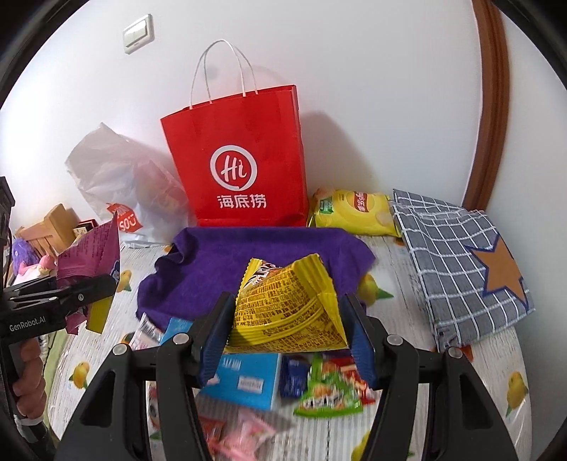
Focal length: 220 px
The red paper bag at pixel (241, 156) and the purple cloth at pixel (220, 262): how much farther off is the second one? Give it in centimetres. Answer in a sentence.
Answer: Relative to the camera, the purple cloth at pixel (220, 262) is deeper than the red paper bag at pixel (241, 156) by 7.1cm.
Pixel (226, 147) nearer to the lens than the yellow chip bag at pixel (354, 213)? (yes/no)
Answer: yes
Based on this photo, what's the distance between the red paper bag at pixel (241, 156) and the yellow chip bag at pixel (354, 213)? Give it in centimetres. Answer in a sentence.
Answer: The red paper bag at pixel (241, 156) and the yellow chip bag at pixel (354, 213) sit about 23.4cm from each other.
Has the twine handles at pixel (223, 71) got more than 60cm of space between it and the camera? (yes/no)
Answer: no
